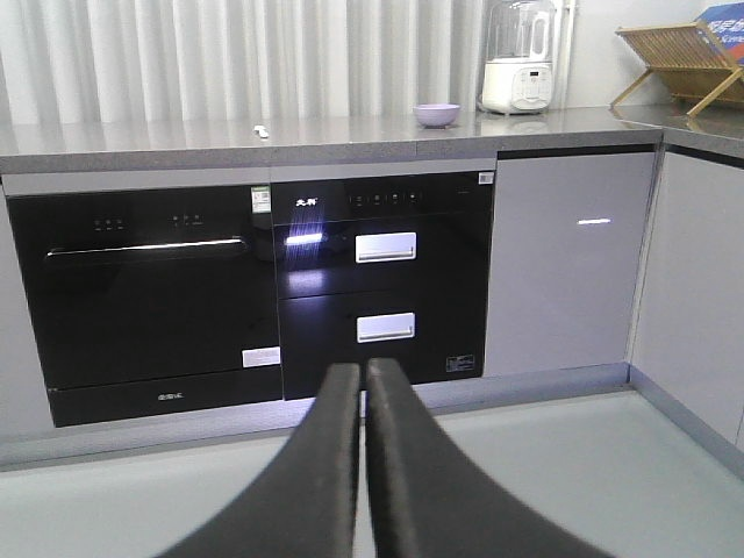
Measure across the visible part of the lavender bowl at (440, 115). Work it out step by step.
Real span ≈ 11.5 cm
Edge pixels: (415, 115), (457, 115)
Span in pixels = 457 - 415 = 42 px
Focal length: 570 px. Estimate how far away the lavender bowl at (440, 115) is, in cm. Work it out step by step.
Depth = focal length * real span / span in pixels = 570 * 11.5 / 42 = 156.1 cm
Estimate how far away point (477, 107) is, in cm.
205.6
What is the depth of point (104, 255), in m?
1.354
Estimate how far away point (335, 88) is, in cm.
195.3
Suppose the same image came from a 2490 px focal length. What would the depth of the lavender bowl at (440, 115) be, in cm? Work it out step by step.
Depth = focal length * real span / span in pixels = 2490 * 11.5 / 42 = 681.8 cm
